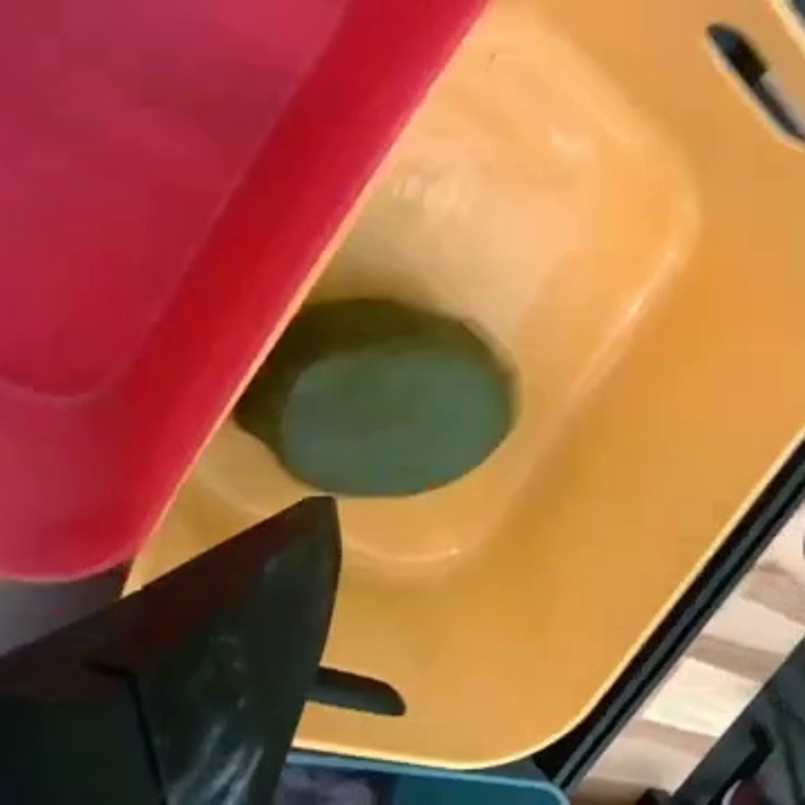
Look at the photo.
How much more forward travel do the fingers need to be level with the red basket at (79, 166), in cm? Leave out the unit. 8.8
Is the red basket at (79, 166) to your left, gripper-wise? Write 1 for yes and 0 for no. 1
